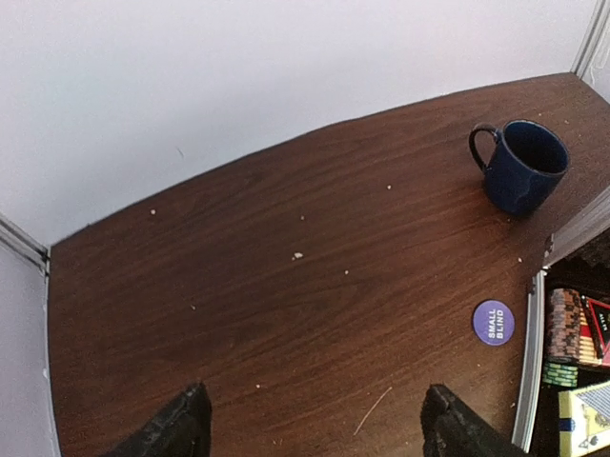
### Camera view: the purple chip left or right of the gripper?
right

### The dark blue mug: still ahead of the fingertips after they advance 10 cm in the direction they face? Reply YES or NO.
YES

### Could you tell me how far to the left or right the dark blue mug is from the fingers (cm)?
right: 21

### How far is the purple chip in front of your fingers, counting only the direction they point (cm)?
16

